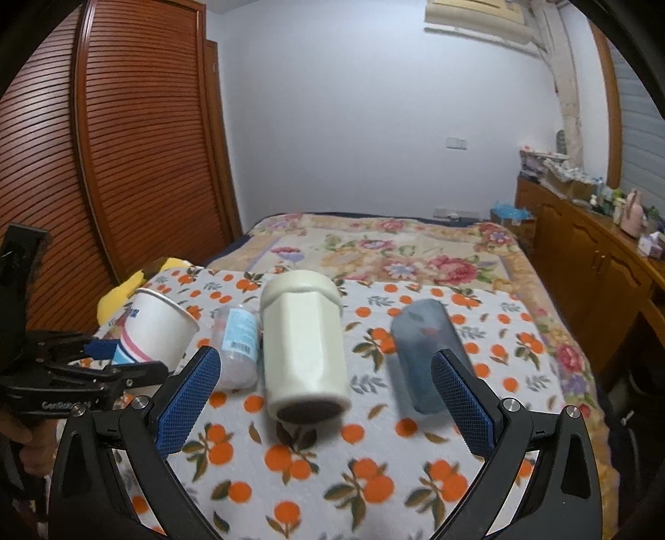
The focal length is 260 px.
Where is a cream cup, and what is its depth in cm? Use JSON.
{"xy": [306, 345], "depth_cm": 19.7}
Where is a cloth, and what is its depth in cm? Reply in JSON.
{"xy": [333, 465], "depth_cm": 17.0}
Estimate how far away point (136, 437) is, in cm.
4.6
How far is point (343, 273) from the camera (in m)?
0.916
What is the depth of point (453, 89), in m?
1.394
